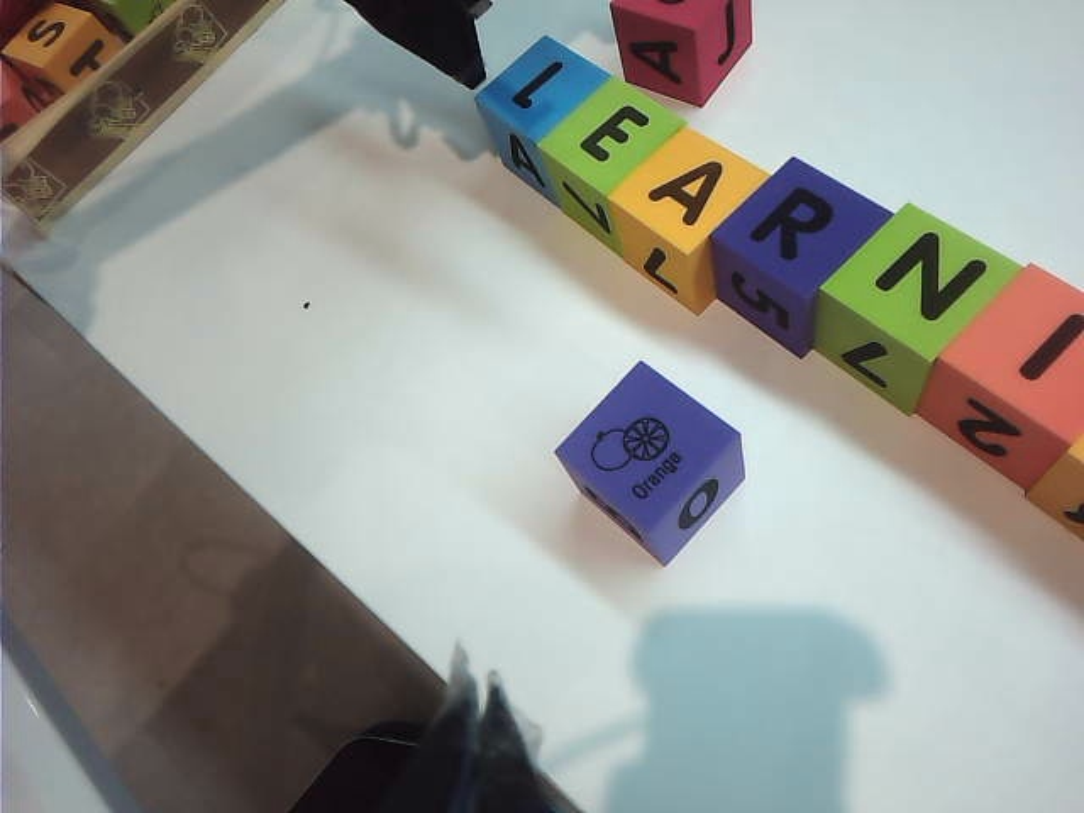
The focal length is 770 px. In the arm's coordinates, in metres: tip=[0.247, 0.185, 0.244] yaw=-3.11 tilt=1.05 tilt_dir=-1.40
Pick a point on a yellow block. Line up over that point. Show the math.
Yellow block: at (1059, 490)
Spot straight below the gripper: (676, 776)
Error right in the image ≈ 0.146 m
Error up in the image ≈ 0.093 m
Image right, in the arm's axes = (cos(yaw), sin(yaw)) = (cos(-3.11), sin(-3.11)) = (-1.000, -0.032)
Image up, in the arm's axes = (-sin(yaw), cos(yaw)) = (0.032, -1.000)
Move = error right · image right + error up · image up = 0.146 · (-1.000, -0.032) + 0.093 · (0.032, -1.000) = (-0.143, -0.098) m
New position = tip + move = (0.247, 0.185) + (-0.143, -0.098) = (0.104, 0.087) m
Length of the move = √((-0.143)² + (-0.098)²) = 0.173 m
Already lined up (within 0.02 m)? 0.173 ≥ 0.02, so no
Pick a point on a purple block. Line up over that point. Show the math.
Purple block: at (652, 458)
Spot straight below the gripper: (676, 776)
Error right in the image ≈ 0.003 m
Error up in the image ≈ 0.107 m
Image right, in the arm's axes = (cos(yaw), sin(yaw)) = (cos(-3.11), sin(-3.11)) = (-1.000, -0.032)
Image up, in the arm's axes = (-sin(yaw), cos(yaw)) = (0.032, -1.000)
Move = error right · image right + error up · image up = 0.003 · (-1.000, -0.032) + 0.107 · (0.032, -1.000) = (0.000, -0.107) m
New position = tip + move = (0.247, 0.185) + (0.000, -0.107) = (0.247, 0.078) m
Length of the move = √(0.000² + (-0.107)²) = 0.107 m
Already lined up (within 0.02 m)? 0.107 ≥ 0.02, so no
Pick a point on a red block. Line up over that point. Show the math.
Red block: at (680, 46)
Spot straight below the gripper: (676, 776)
Error right in the image ≈ 0.026 m
Error up in the image ≈ 0.328 m
Image right, in the arm's axes = (cos(yaw), sin(yaw)) = (cos(-3.11), sin(-3.11)) = (-1.000, -0.032)
Image up, in the arm's axes = (-sin(yaw), cos(yaw)) = (0.032, -1.000)
Move = error right · image right + error up · image up = 0.026 · (-1.000, -0.032) + 0.328 · (0.032, -1.000) = (-0.016, -0.329) m
New position = tip + move = (0.247, 0.185) + (-0.016, -0.329) = (0.231, -0.144) m
Length of the move = √((-0.016)² + (-0.329)²) = 0.329 m
Already lined up (within 0.02 m)? 0.329 ≥ 0.02, so no
